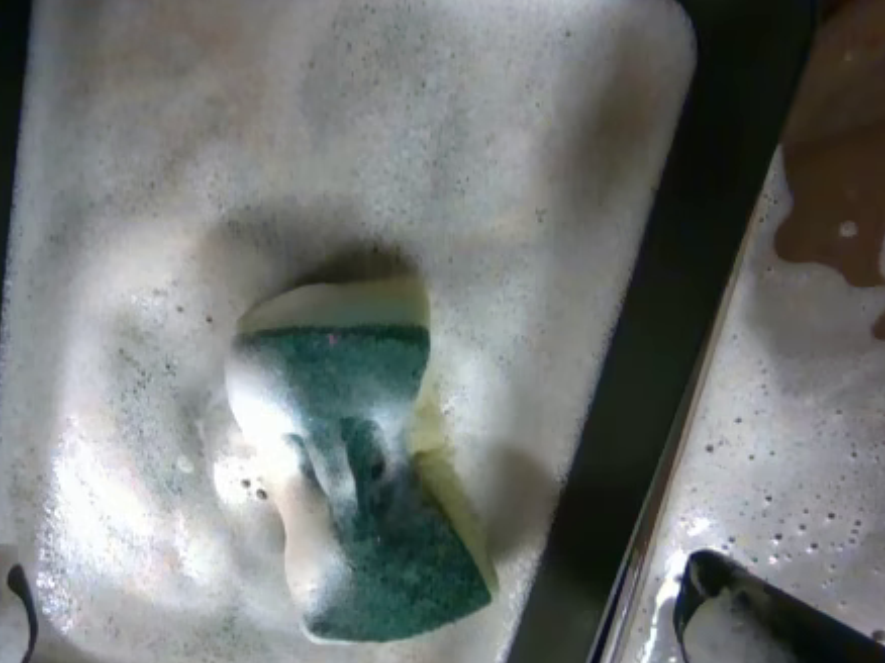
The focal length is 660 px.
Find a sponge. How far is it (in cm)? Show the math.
Location: (390, 575)
Endpoints: (312, 285), (398, 636)
Size in the image = √((398 − 312)² + (636 − 285)²) = 361 px
Physical size ≈ 9.4 cm
Distance = focal length × physical size ÷ size in the image = 660 × 9.4 ÷ 361 = 17.2 cm
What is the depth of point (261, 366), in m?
0.158
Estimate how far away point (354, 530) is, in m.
0.167
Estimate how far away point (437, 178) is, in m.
0.173
